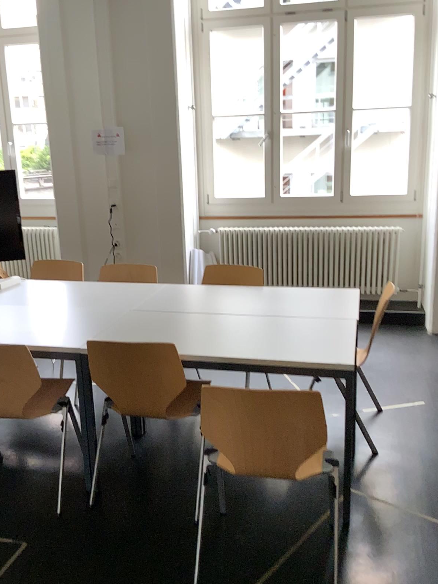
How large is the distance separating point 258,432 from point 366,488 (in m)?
1.00

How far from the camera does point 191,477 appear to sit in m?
2.88

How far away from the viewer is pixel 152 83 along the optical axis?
4.85 meters

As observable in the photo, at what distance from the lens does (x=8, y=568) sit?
230 cm

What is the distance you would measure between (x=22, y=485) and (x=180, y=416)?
2.88ft

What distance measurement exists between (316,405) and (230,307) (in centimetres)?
118

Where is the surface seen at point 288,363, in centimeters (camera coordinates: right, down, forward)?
(28, 29, 240)

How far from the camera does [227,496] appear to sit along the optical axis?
2.68 meters

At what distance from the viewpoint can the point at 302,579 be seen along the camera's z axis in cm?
222

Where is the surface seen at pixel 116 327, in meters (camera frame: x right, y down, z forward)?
(-0.52, 0.18, 3.00)

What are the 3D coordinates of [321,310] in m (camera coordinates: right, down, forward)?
(0.52, 0.10, 3.02)

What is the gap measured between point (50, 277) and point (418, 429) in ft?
8.41

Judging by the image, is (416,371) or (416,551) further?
(416,371)

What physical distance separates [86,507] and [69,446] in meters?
0.53

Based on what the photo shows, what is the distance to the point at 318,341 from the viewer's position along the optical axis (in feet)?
8.70

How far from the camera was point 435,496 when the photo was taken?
2.70 m

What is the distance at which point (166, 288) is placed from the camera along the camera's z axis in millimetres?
3533

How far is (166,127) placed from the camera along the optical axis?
4.91 metres

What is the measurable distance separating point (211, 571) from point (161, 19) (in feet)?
13.5
